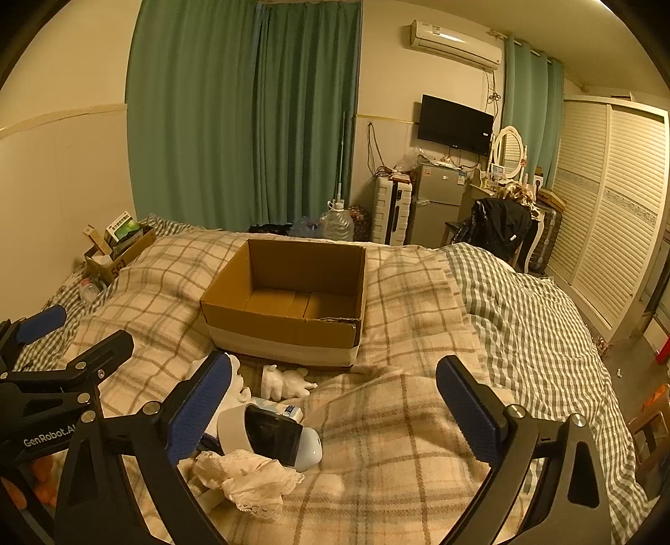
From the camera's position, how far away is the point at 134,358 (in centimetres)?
26.5

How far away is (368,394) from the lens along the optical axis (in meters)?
0.26

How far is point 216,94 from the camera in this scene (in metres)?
1.24

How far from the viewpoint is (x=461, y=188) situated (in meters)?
1.86

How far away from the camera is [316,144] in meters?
2.14

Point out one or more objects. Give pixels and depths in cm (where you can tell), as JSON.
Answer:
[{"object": "crumpled lace cloth", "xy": [247, 482]}, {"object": "small blue-and-white packet", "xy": [281, 408], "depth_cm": 28.5}, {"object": "empty open cardboard box", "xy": [289, 302], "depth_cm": 48.3}]

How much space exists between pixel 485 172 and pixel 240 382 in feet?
8.29

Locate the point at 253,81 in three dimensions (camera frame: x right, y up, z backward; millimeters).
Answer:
(-749, 1828, -1754)

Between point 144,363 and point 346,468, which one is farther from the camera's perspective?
point 144,363

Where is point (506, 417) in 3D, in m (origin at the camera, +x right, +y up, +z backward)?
(0.055, -0.043, -0.060)

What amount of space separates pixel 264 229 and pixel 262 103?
4.050ft

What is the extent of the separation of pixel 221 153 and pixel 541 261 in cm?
305.2

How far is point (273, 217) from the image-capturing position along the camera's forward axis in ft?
8.25

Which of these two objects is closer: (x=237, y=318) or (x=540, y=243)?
(x=237, y=318)

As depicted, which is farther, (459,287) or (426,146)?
(426,146)

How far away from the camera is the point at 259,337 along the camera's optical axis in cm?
32.8

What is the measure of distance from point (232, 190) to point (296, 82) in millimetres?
1198

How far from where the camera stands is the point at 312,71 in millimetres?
1770
